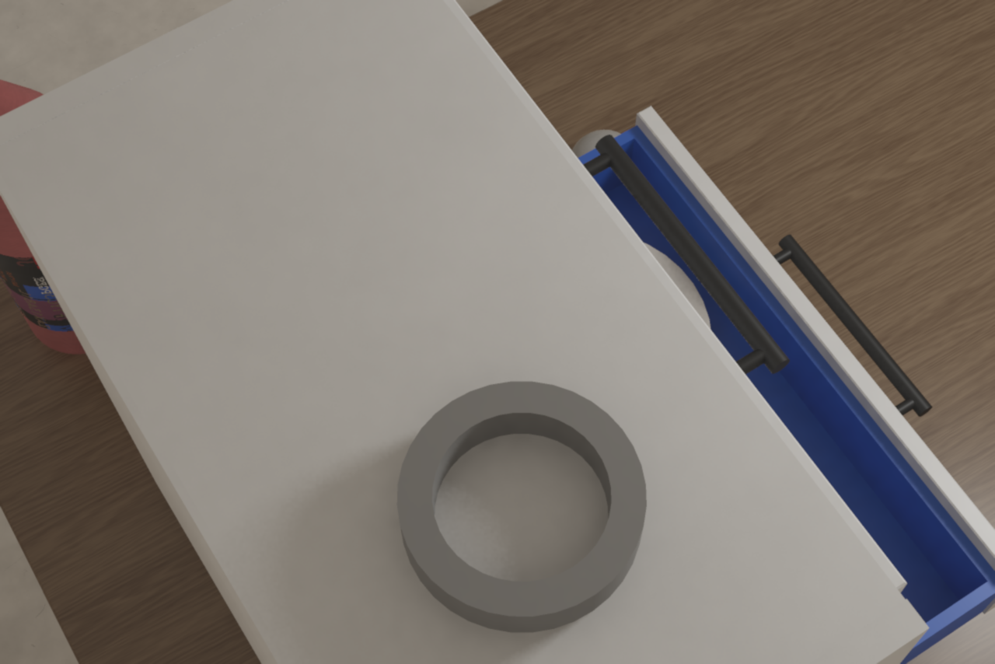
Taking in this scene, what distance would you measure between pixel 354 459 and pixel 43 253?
184 millimetres

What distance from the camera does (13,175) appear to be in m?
0.797

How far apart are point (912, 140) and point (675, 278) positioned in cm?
31.5

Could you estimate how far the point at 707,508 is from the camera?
2.362ft

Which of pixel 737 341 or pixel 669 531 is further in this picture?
pixel 737 341

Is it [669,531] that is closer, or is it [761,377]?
[669,531]

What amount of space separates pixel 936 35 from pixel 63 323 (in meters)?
0.754

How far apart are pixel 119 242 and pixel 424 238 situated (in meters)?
0.145

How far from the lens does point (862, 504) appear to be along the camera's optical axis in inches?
43.11

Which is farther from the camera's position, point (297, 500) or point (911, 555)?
point (911, 555)

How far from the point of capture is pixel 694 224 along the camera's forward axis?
113.8cm

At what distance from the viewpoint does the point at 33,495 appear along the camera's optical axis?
1.216m

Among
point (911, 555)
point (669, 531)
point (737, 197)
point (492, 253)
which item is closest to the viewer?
point (669, 531)

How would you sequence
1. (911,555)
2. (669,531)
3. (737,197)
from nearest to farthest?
(669,531) < (911,555) < (737,197)

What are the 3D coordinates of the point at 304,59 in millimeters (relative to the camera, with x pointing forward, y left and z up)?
(825, 97, 137)

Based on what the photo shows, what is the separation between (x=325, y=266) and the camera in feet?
2.539

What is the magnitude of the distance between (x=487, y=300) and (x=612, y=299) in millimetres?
58

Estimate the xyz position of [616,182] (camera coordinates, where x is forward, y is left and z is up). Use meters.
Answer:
(1.196, -0.086, 0.109)

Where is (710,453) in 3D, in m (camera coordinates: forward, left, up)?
(0.731, -0.094, -0.054)

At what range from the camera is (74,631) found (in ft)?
3.840

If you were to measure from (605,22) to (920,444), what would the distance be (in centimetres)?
52.1

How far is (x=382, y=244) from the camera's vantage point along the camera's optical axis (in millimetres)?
779

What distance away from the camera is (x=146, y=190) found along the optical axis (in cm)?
79.3
